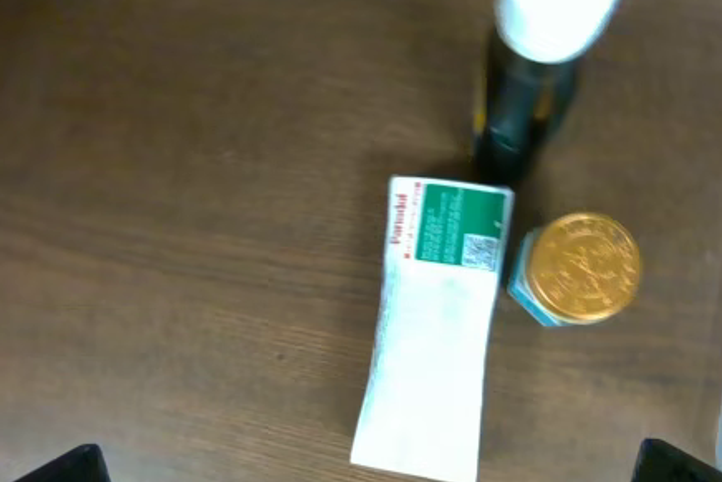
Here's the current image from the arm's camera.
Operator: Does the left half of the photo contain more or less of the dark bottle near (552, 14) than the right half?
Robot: less
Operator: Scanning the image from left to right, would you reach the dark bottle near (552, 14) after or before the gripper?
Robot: after
